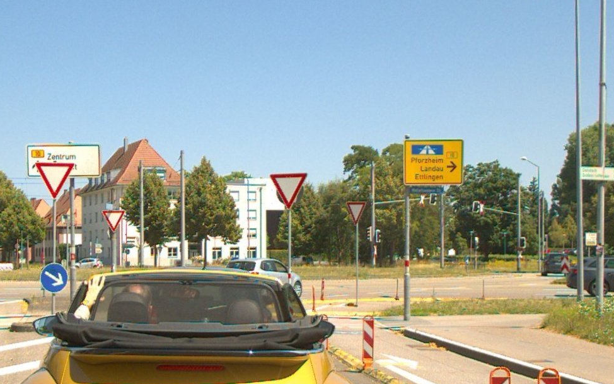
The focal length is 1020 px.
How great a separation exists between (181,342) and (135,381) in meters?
0.35

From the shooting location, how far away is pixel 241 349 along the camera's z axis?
182 inches

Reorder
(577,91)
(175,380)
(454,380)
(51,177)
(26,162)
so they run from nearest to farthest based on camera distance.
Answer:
(175,380)
(454,380)
(51,177)
(26,162)
(577,91)

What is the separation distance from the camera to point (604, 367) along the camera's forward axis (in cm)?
1416

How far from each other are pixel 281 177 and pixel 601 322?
22.9 feet

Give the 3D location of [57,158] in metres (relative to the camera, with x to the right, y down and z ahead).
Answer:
(-6.19, -0.81, 24.93)

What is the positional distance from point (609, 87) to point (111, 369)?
19.1m

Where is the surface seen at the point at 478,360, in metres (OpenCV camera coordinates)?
(2.70, 2.55, 16.35)

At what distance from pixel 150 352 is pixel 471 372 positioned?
1080 cm

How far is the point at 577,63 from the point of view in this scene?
3431cm

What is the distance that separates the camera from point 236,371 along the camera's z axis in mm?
4459

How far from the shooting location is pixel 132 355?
4312 mm

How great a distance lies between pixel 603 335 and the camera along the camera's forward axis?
706 inches

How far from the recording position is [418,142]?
26303mm

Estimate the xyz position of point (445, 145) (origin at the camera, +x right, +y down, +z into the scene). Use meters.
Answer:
(3.46, -1.11, 26.36)

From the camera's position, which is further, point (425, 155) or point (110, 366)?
point (425, 155)

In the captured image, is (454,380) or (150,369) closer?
(150,369)

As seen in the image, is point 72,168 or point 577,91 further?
point 577,91

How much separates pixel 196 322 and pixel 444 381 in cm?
830

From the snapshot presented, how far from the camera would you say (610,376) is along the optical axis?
42.6ft

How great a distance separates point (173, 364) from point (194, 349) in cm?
16

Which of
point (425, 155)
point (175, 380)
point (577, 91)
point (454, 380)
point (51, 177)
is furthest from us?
point (577, 91)

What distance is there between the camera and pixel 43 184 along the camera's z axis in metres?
20.4
